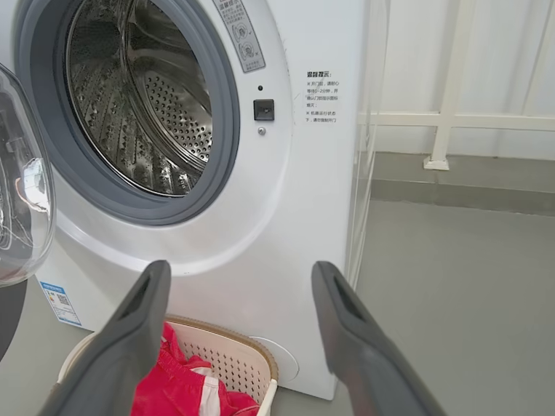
Of point 358,322 and the white railing at 449,119, the one in front from the camera's view is point 358,322.
Point 358,9 appears at a camera distance of 31.8 cm.
Point 212,344 appears at a camera distance of 54.4 cm.
Of point 302,28 and point 538,258, the more remote from the camera is point 538,258.
Depth-wise, of point 108,223 and point 443,224, the nearer is point 108,223.
From point 302,28 to the white railing at 449,119 it is 102.2 cm.
